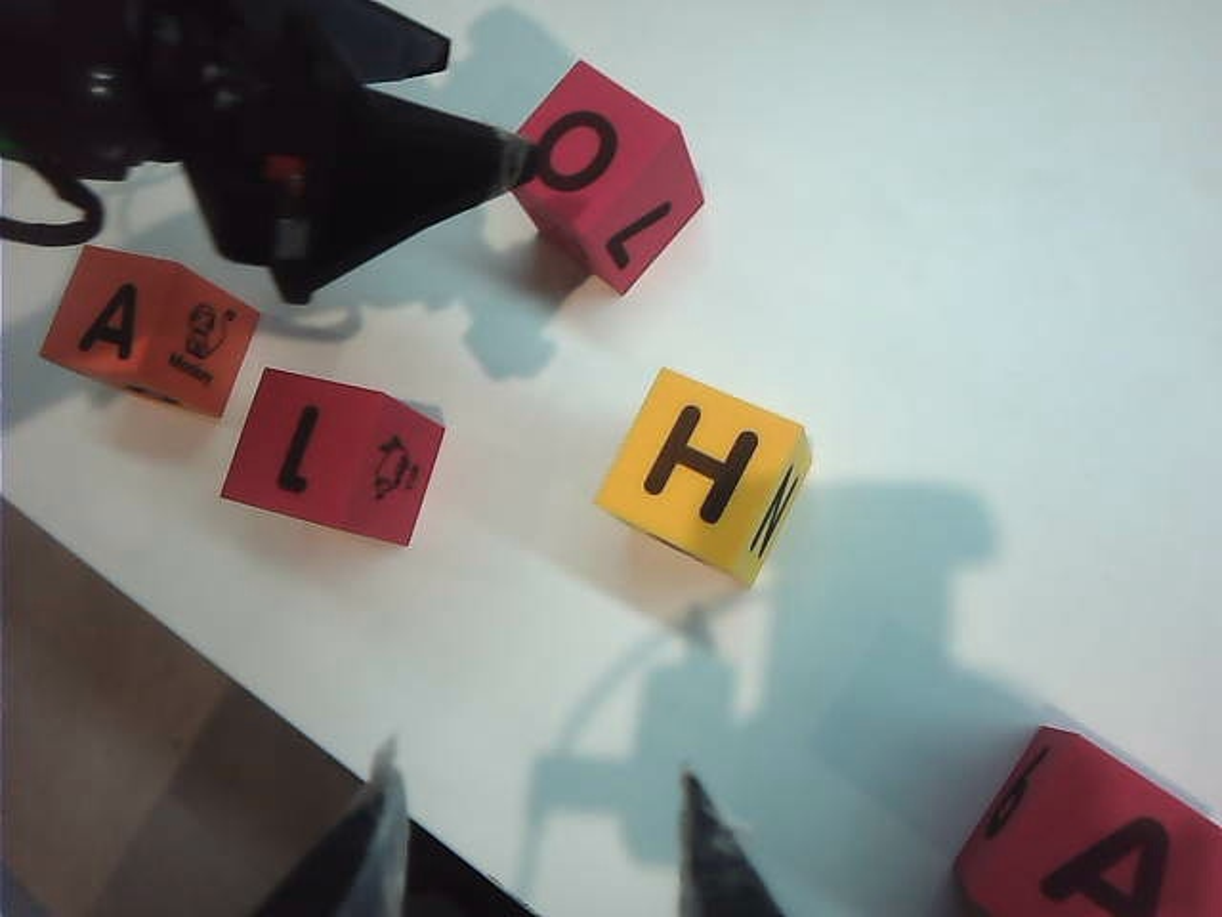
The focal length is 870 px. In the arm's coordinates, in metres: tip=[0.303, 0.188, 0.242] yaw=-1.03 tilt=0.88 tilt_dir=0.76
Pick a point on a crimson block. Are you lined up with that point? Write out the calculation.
Crimson block: at (333, 453)
Going straight down, the gripper lands at: (762, 753)
Offset right in the image ~ -0.140 m
Offset up in the image ~ 0.097 m
Image right, in the arm's axes = (cos(yaw), sin(yaw)) = (cos(-1.03), sin(-1.03)) = (0.515, -0.857)
Image up, in the arm's axes = (-sin(yaw), cos(yaw)) = (0.857, 0.515)
Move = offset right * image right + offset up * image up = -0.140 * (0.515, -0.857) + 0.097 * (0.857, 0.515) = (0.011, 0.170) m
Target = tip + move = (0.303, 0.188) + (0.011, 0.170) = (0.314, 0.358) m
Distance to move = sqrt(0.011**2 + 0.170**2) = 0.170 m
Lined up (within 0.02 m)? 0.170 >= 0.02, so no
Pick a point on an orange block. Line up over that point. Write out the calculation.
Orange block: at (142, 323)
Going straight down, the gripper lands at: (762, 753)
Offset right in the image ~ -0.229 m
Offset up in the image ~ 0.155 m
Image right, in the arm's axes = (cos(yaw), sin(yaw)) = (cos(-1.03), sin(-1.03)) = (0.515, -0.857)
Image up, in the arm's axes = (-sin(yaw), cos(yaw)) = (0.857, 0.515)
Move = offset right * image right + offset up * image up = -0.229 * (0.515, -0.857) + 0.155 * (0.857, 0.515) = (0.015, 0.276) m
Target = tip + move = (0.303, 0.188) + (0.015, 0.276) = (0.318, 0.464) m
Distance to move = sqrt(0.015**2 + 0.276**2) = 0.276 m
Lined up before moving (within 0.02 m)? 0.276 >= 0.02, so no
